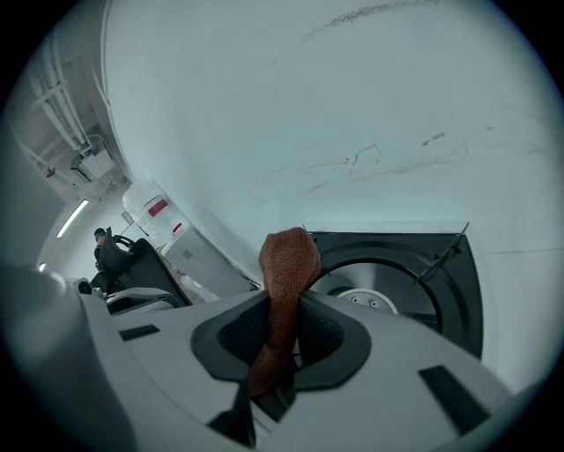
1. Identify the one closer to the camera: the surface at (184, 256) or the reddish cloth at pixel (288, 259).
the reddish cloth at pixel (288, 259)
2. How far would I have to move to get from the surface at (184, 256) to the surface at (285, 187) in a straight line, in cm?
100.5 centimeters
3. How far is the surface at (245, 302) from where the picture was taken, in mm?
78 millimeters
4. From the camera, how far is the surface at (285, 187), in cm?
21.6 centimeters
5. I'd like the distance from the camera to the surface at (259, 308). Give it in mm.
80 millimeters
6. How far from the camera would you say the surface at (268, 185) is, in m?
0.233 meters
